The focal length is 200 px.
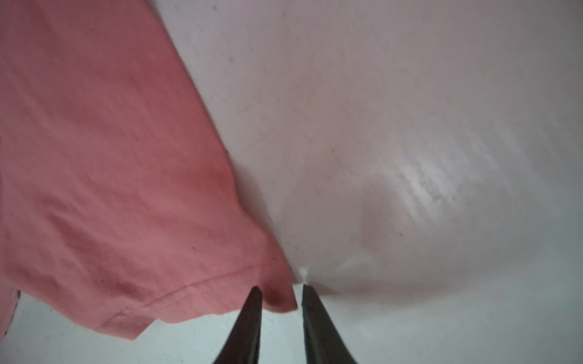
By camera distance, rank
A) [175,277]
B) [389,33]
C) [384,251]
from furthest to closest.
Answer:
[175,277] → [384,251] → [389,33]

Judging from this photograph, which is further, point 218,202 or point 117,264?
point 117,264

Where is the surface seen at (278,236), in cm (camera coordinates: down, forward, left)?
(2.4, 9.5, 0.1)

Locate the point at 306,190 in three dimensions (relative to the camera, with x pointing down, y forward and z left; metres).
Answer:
(0.004, 0.084, -0.010)

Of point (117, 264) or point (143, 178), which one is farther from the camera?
point (117, 264)

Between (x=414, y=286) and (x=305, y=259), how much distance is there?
45 millimetres

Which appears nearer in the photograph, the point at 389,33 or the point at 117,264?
the point at 389,33

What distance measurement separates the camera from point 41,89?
0.330ft

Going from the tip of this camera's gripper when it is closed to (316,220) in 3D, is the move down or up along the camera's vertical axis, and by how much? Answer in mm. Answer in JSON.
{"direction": "up", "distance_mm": 34}

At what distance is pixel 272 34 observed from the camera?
69mm

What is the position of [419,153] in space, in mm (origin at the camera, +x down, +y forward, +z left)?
(-9, 69, -46)

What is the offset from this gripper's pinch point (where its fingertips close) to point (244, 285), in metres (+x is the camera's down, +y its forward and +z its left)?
(0.002, 0.014, 0.018)

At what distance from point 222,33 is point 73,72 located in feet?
0.251

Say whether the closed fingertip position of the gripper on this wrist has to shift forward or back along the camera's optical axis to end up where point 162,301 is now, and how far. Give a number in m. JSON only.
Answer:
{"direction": "forward", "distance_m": 0.032}

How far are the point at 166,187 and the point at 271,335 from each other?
0.096m

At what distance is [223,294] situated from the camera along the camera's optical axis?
0.115 metres

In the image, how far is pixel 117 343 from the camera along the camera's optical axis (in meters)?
0.171

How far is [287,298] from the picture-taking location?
4.01 inches

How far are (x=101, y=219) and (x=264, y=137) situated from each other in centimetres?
10.8

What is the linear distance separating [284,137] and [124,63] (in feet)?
0.242

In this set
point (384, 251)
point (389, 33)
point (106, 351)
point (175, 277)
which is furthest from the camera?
point (106, 351)

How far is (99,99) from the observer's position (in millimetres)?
93

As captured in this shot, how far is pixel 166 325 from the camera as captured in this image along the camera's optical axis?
14.1cm

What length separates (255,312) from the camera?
0.076m

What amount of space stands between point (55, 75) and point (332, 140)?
0.131m

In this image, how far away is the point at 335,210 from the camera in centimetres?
8.3

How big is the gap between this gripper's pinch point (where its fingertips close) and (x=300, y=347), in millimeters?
43
